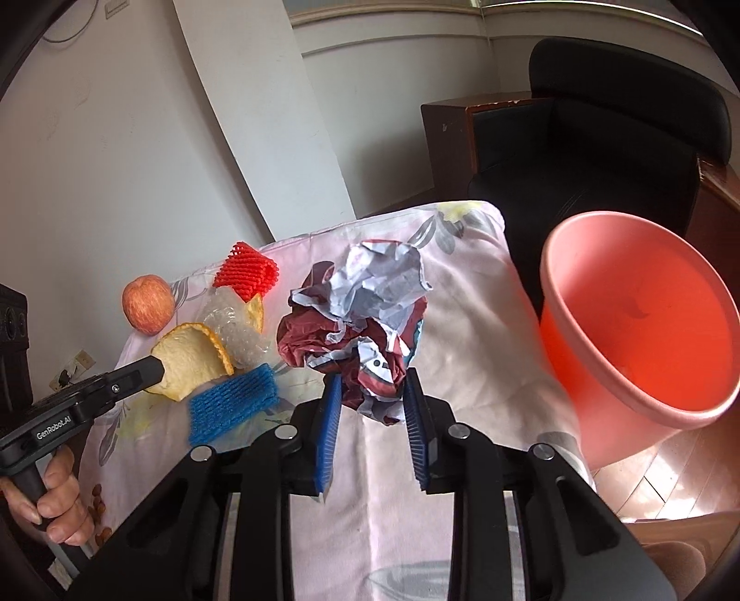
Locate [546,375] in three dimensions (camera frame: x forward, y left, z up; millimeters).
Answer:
(153, -112, -45)

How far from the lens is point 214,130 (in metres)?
0.64

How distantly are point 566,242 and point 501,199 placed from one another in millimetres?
445

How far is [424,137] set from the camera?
1101 millimetres

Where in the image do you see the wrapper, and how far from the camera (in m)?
(365, 323), 0.121 m

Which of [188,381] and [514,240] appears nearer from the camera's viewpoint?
[188,381]

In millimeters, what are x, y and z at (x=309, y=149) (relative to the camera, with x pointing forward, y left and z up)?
(724, 180, 449)

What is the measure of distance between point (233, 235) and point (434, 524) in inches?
38.44

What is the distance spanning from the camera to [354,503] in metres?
0.14

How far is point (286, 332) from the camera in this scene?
13.9cm

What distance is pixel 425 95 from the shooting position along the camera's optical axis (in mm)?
972

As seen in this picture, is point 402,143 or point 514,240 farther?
point 402,143

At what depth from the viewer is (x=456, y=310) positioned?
8.38 inches

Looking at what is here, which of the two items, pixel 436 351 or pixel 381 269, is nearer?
pixel 381 269

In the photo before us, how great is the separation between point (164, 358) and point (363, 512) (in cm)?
16.0

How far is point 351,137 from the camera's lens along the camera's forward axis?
38.44 inches

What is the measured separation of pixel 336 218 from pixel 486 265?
740 millimetres

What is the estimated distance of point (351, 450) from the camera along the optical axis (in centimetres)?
16.7

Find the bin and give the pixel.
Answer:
[647, 323]
